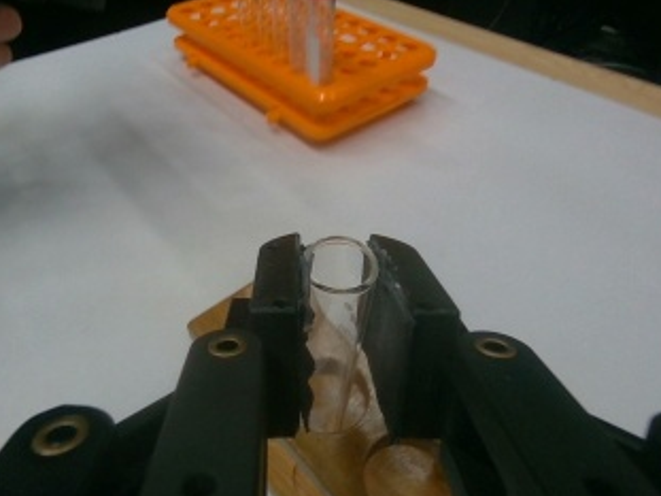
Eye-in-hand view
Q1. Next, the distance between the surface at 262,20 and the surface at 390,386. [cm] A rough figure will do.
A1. Approximately 34cm.

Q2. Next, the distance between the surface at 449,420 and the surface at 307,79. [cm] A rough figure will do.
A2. Approximately 30cm.

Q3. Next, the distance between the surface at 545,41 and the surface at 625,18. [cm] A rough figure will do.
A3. Approximately 33cm.

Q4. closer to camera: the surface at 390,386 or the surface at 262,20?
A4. The surface at 390,386.

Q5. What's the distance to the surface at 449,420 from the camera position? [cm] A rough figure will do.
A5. Approximately 8cm.

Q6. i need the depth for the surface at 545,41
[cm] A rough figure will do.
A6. Approximately 171cm.

